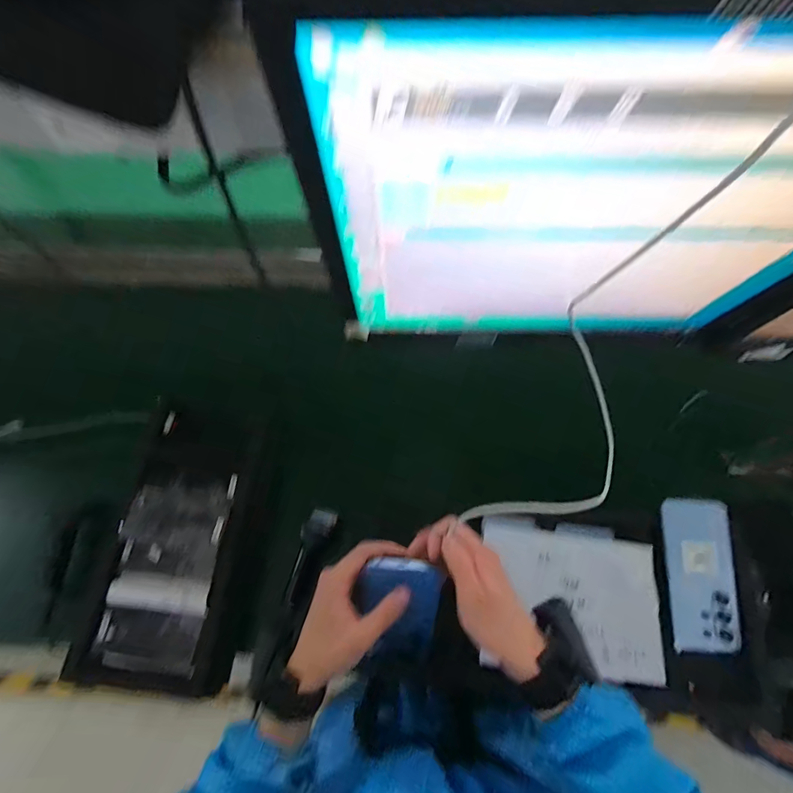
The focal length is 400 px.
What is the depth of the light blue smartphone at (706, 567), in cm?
49.4
